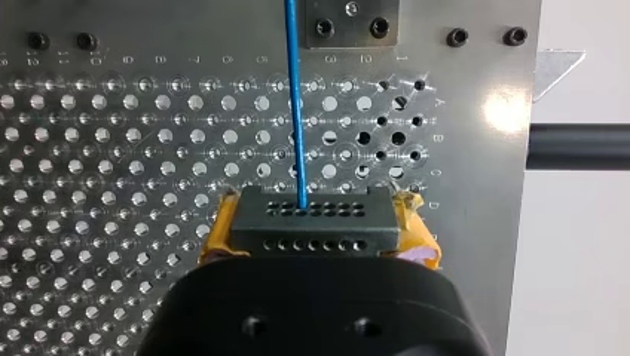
Prompt: Quick one: depth of the surface at (578, 300)?
A: 16.7 cm
B: 33.1 cm
Response: B

Prompt: Quick one: depth of the surface at (86, 337)?
A: 30.8 cm
B: 21.5 cm
Response: A

Prompt: Quick one: depth of the surface at (277, 103)?
A: 2.6 cm
B: 12.3 cm
C: 5.7 cm
D: 26.6 cm
Response: D

Prompt: Quick one: depth of the black connector near (312, 215)?
A: 5.5 cm
B: 2.6 cm
C: 1.2 cm
D: 11.6 cm
Response: D

Prompt: Quick one: depth of the surface at (439, 138)?
A: 27.7 cm
B: 13.9 cm
C: 6.9 cm
Response: A

